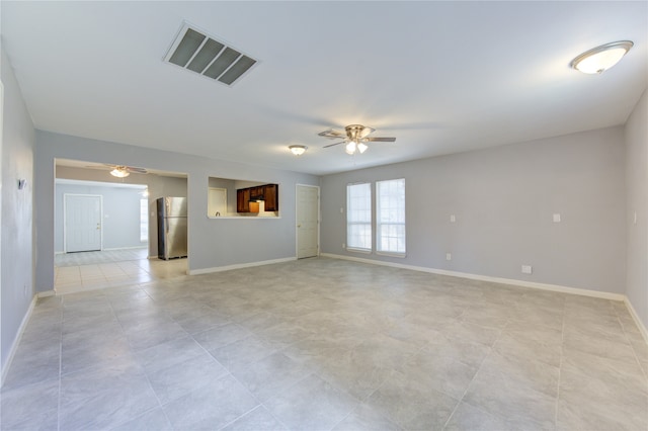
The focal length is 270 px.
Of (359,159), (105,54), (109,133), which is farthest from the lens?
(359,159)

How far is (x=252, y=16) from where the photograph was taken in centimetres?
172

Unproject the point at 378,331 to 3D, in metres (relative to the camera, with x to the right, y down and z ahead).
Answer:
(0.56, 1.20, 2.81)

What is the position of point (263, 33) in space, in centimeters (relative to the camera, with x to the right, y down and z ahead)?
(-42, -126, 187)

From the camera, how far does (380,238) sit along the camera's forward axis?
673 centimetres

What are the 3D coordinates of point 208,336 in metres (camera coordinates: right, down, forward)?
(-1.16, 1.21, 2.70)

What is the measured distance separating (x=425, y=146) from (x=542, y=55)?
2686 millimetres

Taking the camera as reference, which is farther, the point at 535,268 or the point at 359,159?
the point at 359,159

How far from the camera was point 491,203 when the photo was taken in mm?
4930

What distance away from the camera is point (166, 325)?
2.98 meters

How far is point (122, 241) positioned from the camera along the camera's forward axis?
32.1 feet

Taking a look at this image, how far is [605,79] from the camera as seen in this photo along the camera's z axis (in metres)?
2.51

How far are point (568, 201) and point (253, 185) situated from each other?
7.48m

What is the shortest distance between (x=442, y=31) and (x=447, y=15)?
15 cm

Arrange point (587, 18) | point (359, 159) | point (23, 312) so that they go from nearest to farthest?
point (587, 18)
point (23, 312)
point (359, 159)

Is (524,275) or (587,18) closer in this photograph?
(587,18)

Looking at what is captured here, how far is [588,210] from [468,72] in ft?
11.0

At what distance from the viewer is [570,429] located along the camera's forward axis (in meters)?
1.52

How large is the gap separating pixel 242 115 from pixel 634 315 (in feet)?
17.0

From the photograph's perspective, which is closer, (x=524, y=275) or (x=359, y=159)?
(x=524, y=275)

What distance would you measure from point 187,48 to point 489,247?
17.4 feet

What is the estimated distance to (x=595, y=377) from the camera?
2.00 m

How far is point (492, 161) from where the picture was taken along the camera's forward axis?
4902 millimetres
